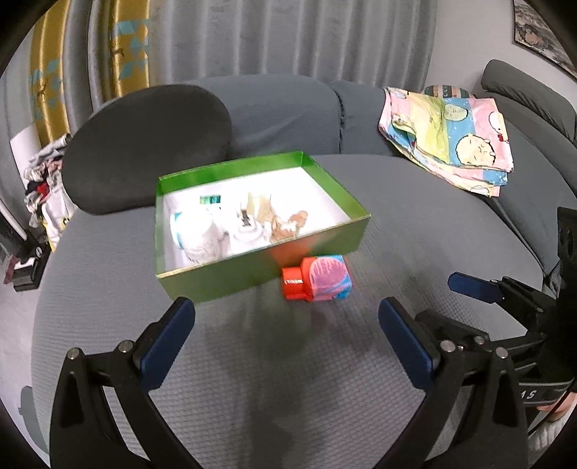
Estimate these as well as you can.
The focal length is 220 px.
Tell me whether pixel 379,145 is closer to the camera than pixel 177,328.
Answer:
No
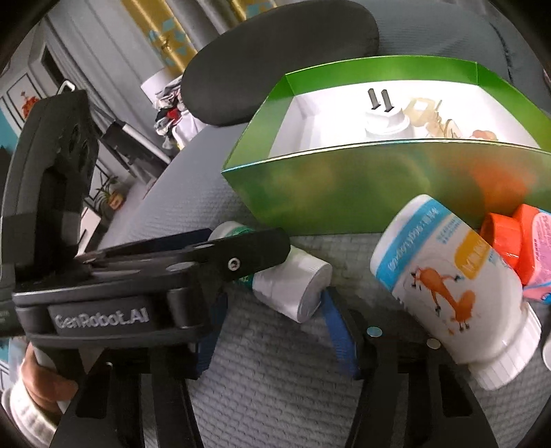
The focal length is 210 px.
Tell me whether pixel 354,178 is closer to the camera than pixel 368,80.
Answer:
Yes
